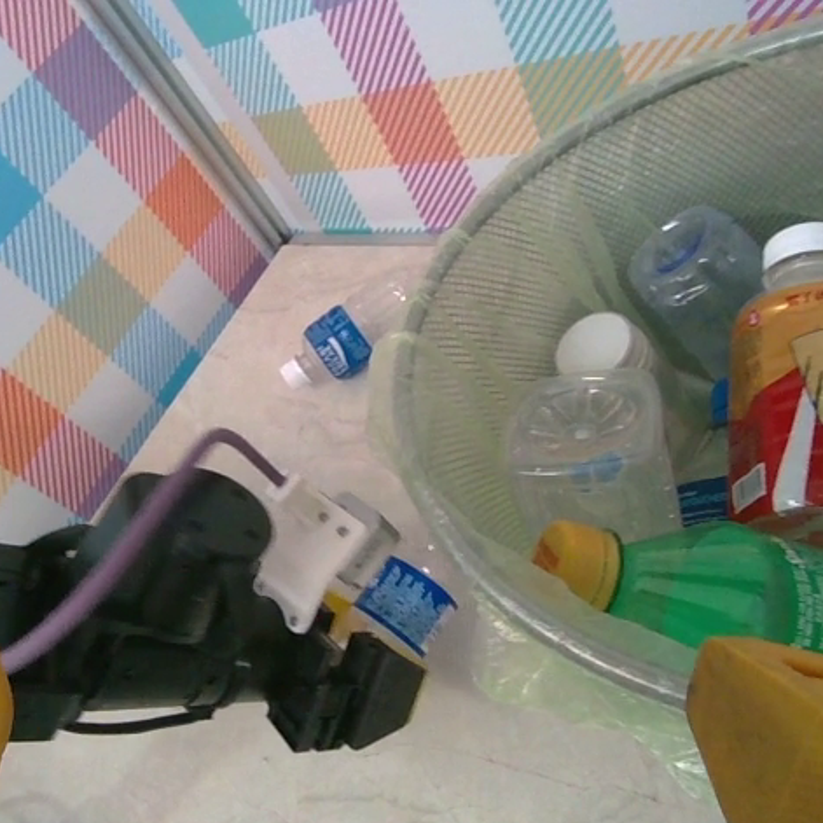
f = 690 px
Operator: I want to add a text label beside the bottle near x=696, y=271 on its side facing the gripper. Should it go to the left or right of the bottle near x=696, y=271?
1: left 2: right
Robot: 1
Operator: Suppose the wrist-camera picture is spun 180 degrees. Of the bottle near x=696, y=271 or the blue cap near x=715, y=402, which ends up closer to the image's bottom?
1: the blue cap 2: the bottle
Robot: 2
Operator: On which side of the bottle near x=696, y=271, right or left as the camera sees it, should a brace go so it doesn't tip when the gripper pulls it sideways?
1: right 2: left
Robot: 2
Operator: Suppose a robot must pull the blue cap near x=715, y=402, not push it, so it ends up further off-centre in the image. Which side of the blue cap near x=715, y=402 should the gripper hold, left or right?
1: right 2: left
Robot: 1
Operator: Would a sideways shift to the camera's right take the gripper away from or toward the white cap near x=816, y=236?
1: toward 2: away from
Robot: 1
Operator: A person stands in front of the camera, facing it. Which of their hands, right or left, is nearer to the white cap near x=816, y=236?
1: right 2: left
Robot: 2
